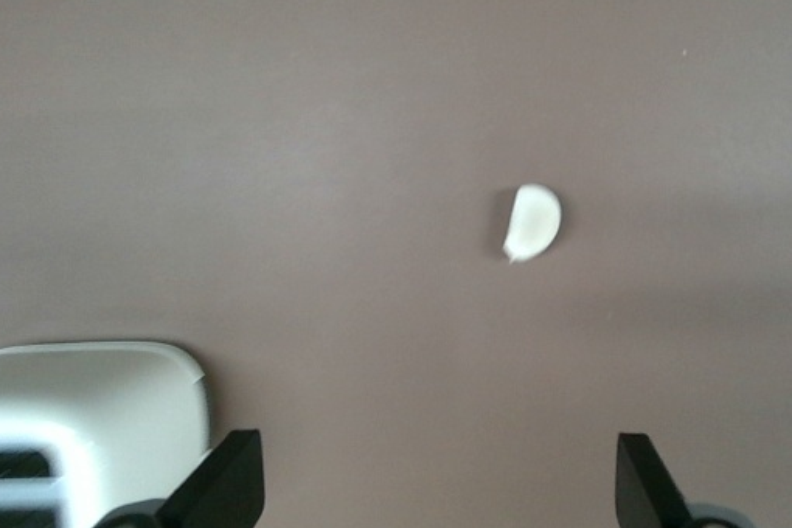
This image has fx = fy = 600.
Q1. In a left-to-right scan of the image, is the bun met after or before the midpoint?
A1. After

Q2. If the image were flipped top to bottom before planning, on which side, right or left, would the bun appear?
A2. Right

